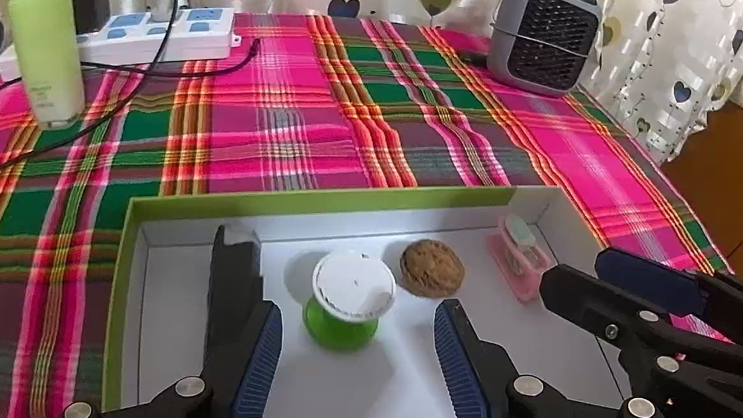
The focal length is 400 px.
- Locate a grey mini heater with one point.
- column 544, row 37
- Locate the green bottle with one point.
- column 45, row 31
- Do you know how wide the brown walnut is?
- about 3.2 centimeters
